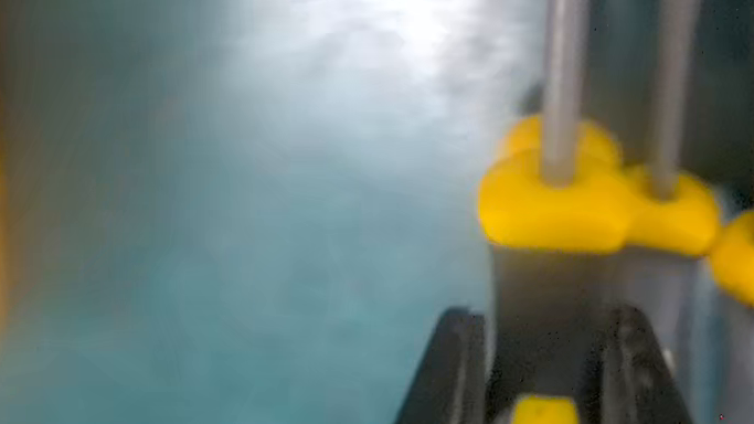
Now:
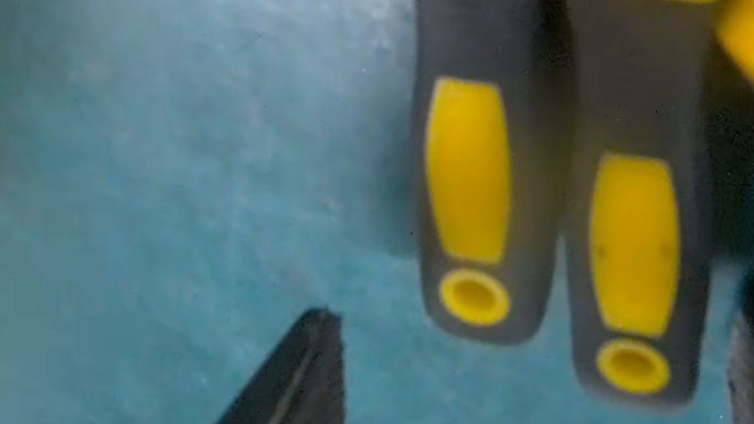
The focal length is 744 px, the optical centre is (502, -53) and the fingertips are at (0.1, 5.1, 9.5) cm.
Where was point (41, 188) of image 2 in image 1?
[149, 323]
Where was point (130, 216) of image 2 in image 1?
[223, 351]
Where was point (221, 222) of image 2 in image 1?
[298, 363]
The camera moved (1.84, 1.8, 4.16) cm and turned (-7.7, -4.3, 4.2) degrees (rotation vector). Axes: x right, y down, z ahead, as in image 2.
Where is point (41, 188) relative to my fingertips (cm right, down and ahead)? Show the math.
In image 1: (149, 323)
Lens distortion: small
With the camera's turn undone = (149, 323) rotated by (7.7, 4.3, -4.2) degrees = (255, 216)
Parallax in x = 255 - 41 = 214 px
Pixels from centre = 255 - 502 = -247 px
Depth = (focal length * move right - pixels from centre * move ahead) / parallax = (744 * 1.84 - (-247) * 4.16) / 214 = (1368.96 - (-1027.52)) / 214 = 2396.48 / 214 = 11.2 cm
Right of the camera ~ -7.0 cm
Down from the camera ~ 3.4 cm
From the fingertips = (right, down, depth) - fingertips = (-7.0, 3.4, 11.2) - (0.1, 5.1, 9.5) = (-7.1, -1.7, 1.7) cm
Would the fingertips close on that exact spot? no
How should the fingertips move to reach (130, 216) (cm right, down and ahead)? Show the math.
In image 1: (223, 351)
Lens distortion: small
With the camera's turn undone = (223, 351) rotated by (7.7, 4.3, -4.2) degrees = (324, 238)
Parallax in x = 324 - 130 = 194 px
Pixels from centre = 324 - 502 = -178 px
Depth = (focal length * move right - pixels from centre * move ahead) / parallax = (744 * 1.84 - (-178) * 4.16) / 194 = (1368.96 - (-740.48)) / 194 = 2109.44 / 194 = 10.9 cm
Right of the camera ~ -5.5 cm
Down from the camera ~ 3.7 cm
From the fingertips = (right, down, depth) - fingertips = (-5.5, 3.7, 10.9) - (0.1, 5.1, 9.5) = (-5.6, -1.4, 1.4) cm
Would the fingertips close on that exact spot? no
